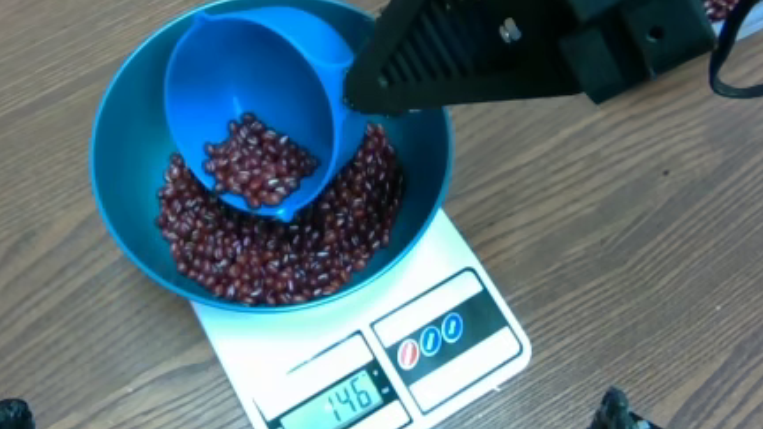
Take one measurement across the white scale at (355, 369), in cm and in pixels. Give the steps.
Real size ≈ 15.2 cm
Opposite edges: (243, 407), (491, 283)
Size in the image = √((491 − 243)² + (407 − 283)²) = 277 px
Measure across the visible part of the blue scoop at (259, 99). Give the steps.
Real size ≈ 8.4 cm
Opposite edges: (182, 37), (342, 165)
Size in the image = √((342 − 182)² + (165 − 37)²) = 205 px
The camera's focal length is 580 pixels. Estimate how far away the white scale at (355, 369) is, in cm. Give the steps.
Depth = focal length × real size / size in the image = 580 × 15.2 / 277 = 31.8 cm
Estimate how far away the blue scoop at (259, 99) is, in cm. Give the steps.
Depth = focal length × real size / size in the image = 580 × 8.4 / 205 = 23.8 cm
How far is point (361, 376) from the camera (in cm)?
30.7
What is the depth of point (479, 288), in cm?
32.2
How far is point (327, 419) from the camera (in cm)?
30.0
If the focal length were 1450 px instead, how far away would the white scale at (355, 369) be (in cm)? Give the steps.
Depth = focal length × real size / size in the image = 1450 × 15.2 / 277 = 79.6 cm
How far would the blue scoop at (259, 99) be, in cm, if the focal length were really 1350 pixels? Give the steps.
Depth = focal length × real size / size in the image = 1350 × 8.4 / 205 = 55.3 cm
